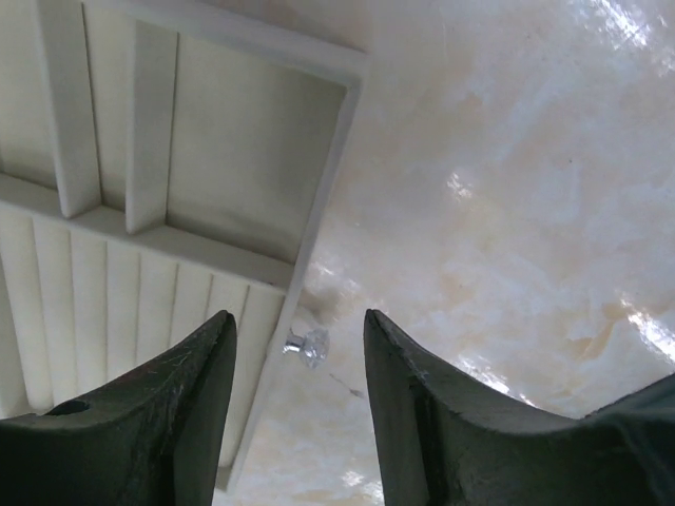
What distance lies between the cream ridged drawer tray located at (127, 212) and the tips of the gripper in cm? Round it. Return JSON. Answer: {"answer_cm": 8}
